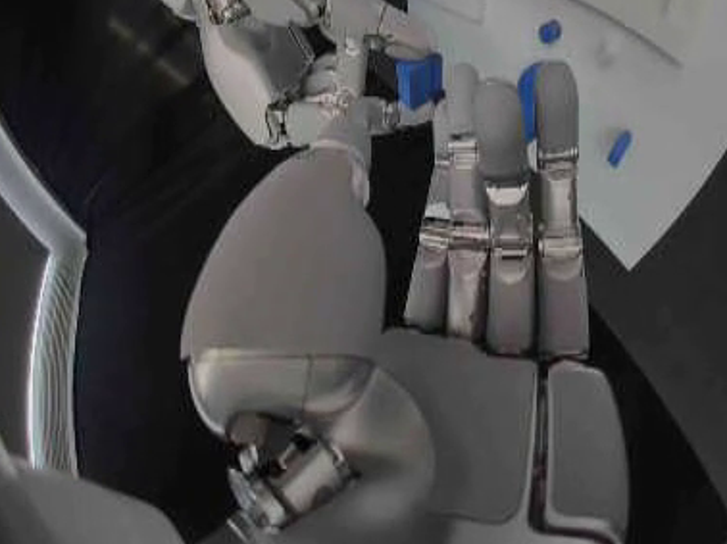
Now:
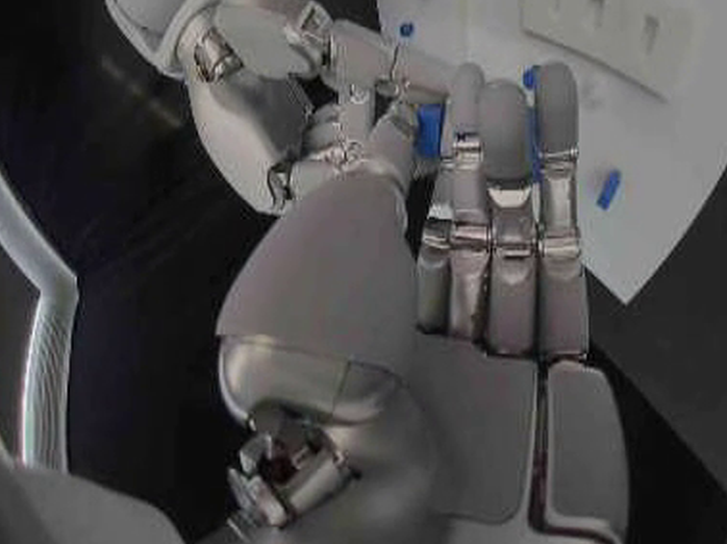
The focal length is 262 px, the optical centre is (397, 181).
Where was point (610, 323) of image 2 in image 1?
[612, 286]
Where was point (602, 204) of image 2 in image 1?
[612, 162]
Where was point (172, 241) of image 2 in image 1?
[179, 193]
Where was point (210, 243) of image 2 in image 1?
[217, 194]
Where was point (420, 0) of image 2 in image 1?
out of view
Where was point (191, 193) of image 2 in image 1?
[198, 146]
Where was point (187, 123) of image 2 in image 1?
[195, 77]
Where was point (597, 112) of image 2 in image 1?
[610, 70]
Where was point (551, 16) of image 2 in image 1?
out of view
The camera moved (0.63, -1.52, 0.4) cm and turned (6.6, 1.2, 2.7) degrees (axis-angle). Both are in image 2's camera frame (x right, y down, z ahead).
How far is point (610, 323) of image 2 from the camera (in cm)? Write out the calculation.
Same point in image 1: (612, 286)
Lens distortion: too large to triangulate
Estimated depth: about 20.7 cm
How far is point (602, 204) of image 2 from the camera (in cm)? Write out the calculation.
Same point in image 1: (612, 162)
Lens distortion: too large to triangulate
Estimated depth: about 15.4 cm
